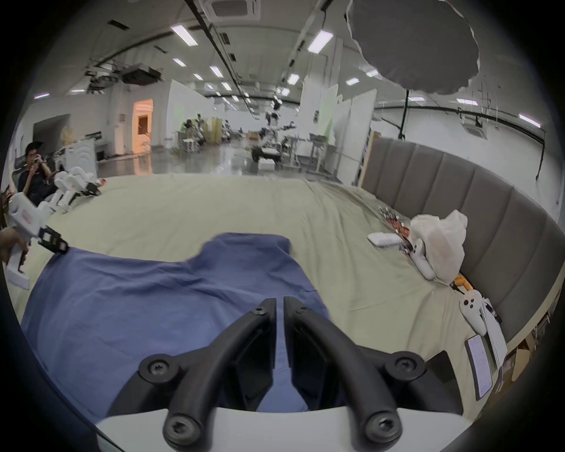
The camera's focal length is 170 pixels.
Of the two, pixel (188, 154) and pixel (403, 245), which is closest to the camera? Reply in plain English.
That would be pixel (403, 245).

Please tell me the depth of pixel (192, 315) as seen from the camera. (in cm) Reply in plain English.
Close to 18.6 centimetres.

How far away does pixel (333, 223) sit from the point where this was shot, in cm? Reply in plain English.
Roughly 48.0 centimetres from the viewpoint.

What depth would a depth sensor at the camera report for pixel (329, 122), in cm? Reply in plain English.
297.6 centimetres.

Next: pixel (140, 264) or pixel (339, 164), which is closer to the camera? Reply in plain English.
Pixel (140, 264) is closer to the camera.

Compute the norm of the vector from pixel (403, 245) to pixel (333, 223). (in cm) Reply in plain English.
Looks like 23.4 centimetres.

